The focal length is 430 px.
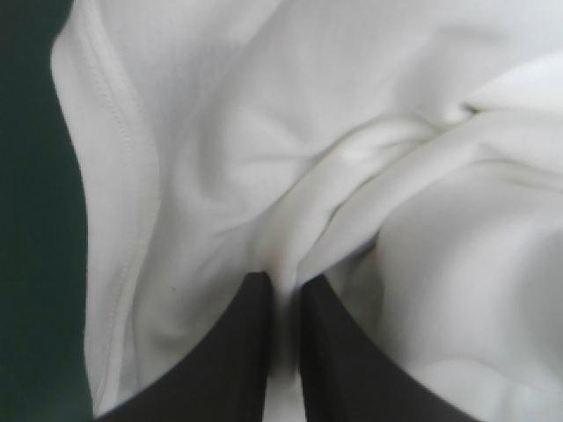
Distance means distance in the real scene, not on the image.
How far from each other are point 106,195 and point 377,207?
76 millimetres

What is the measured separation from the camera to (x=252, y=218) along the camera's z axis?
0.12m

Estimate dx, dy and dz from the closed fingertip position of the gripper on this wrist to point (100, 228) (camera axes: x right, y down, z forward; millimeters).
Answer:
(-53, -21, 2)

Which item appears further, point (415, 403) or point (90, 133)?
point (90, 133)

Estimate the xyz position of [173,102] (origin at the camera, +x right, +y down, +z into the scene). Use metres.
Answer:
(-0.029, -0.024, 0.117)

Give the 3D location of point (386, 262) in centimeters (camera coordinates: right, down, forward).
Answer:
(2.8, 1.9, 11.3)

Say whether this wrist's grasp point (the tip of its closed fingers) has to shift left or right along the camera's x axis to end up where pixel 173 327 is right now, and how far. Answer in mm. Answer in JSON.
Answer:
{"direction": "left", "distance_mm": 32}

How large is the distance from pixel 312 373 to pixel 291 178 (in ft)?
0.16

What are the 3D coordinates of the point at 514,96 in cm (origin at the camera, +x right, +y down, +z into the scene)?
(5.8, -2.3, 10.8)

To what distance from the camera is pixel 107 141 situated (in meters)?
0.12

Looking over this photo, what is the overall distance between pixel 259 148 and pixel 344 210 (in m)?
0.03

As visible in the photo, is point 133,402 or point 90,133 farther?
point 90,133

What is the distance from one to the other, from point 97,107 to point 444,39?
9.0 cm

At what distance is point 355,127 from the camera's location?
113mm

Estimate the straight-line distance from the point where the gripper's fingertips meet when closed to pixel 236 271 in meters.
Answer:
0.02

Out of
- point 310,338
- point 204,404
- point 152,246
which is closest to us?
point 204,404

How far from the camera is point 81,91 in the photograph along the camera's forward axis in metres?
0.12

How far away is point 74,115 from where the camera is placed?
0.389 ft

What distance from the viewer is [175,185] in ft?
0.39

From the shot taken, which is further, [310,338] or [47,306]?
[47,306]

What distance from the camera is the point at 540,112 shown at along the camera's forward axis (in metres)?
0.11

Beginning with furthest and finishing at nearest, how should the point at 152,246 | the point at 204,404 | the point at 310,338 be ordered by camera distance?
the point at 152,246 → the point at 310,338 → the point at 204,404

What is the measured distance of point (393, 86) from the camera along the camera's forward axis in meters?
0.11

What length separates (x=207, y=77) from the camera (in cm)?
11.5

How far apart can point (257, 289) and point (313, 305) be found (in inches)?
0.59
